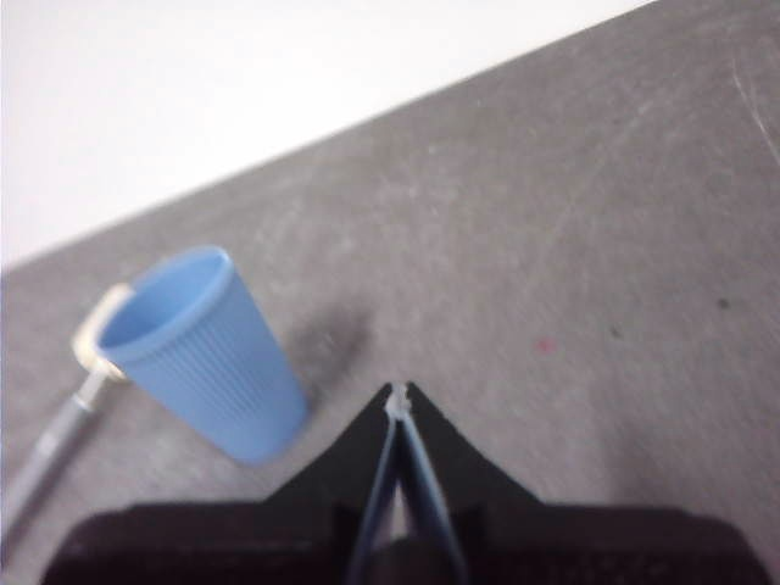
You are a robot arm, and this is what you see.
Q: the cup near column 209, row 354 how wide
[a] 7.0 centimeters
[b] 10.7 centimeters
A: [a] 7.0 centimeters
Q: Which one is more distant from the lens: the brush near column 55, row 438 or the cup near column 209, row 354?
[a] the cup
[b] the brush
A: [b] the brush
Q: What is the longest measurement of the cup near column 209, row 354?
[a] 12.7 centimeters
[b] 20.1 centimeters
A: [a] 12.7 centimeters
